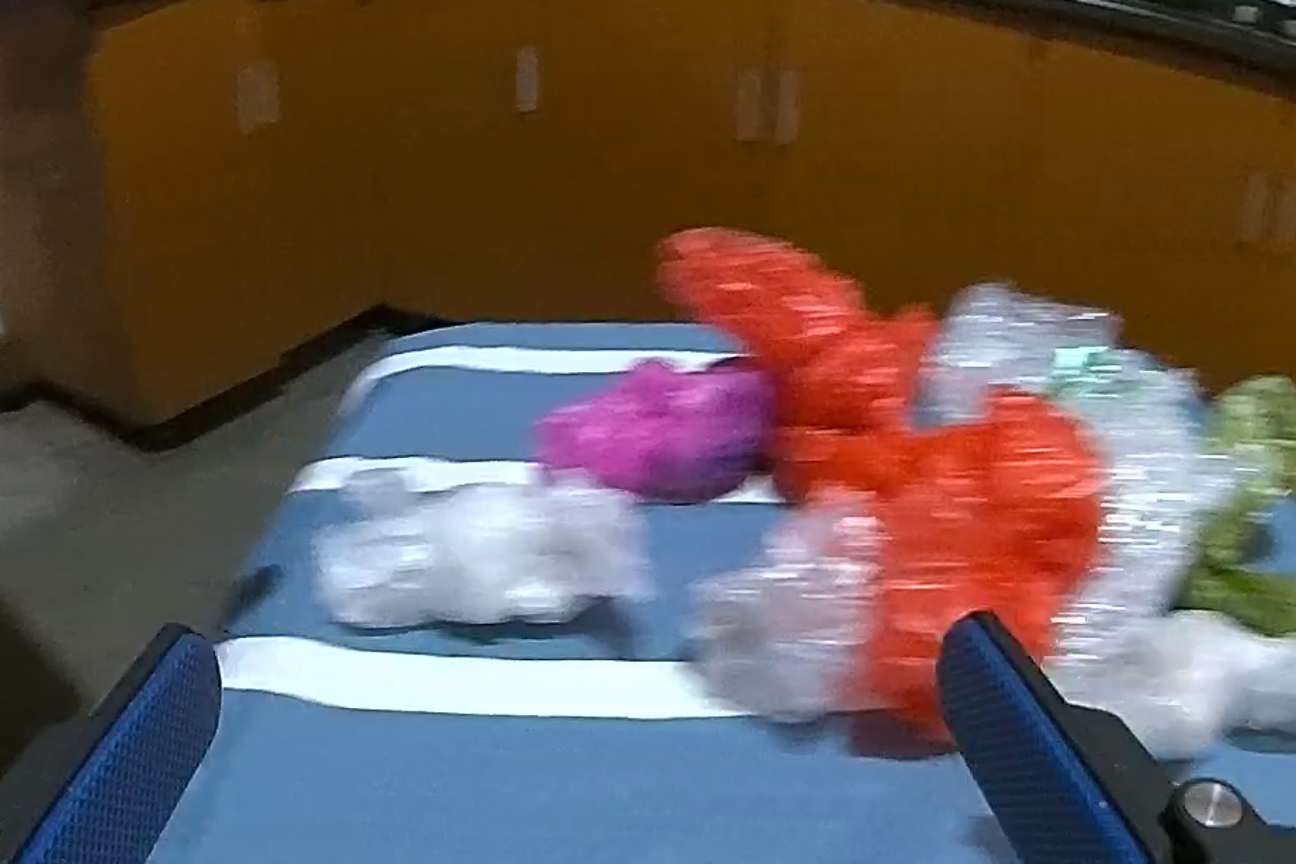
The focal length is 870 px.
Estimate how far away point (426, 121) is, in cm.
150.3
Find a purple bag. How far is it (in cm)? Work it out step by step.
Pixel: (657, 424)
Edges: (653, 358), (658, 503)
Apparent size = √((658 - 653)² + (503 - 358)²) = 145 px
Actual size ≈ 6.8 cm
Depth = focal length · actual size / apparent size = 870 · 6.8 / 145 = 40.8 cm
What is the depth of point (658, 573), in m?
0.357
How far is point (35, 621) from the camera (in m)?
0.997
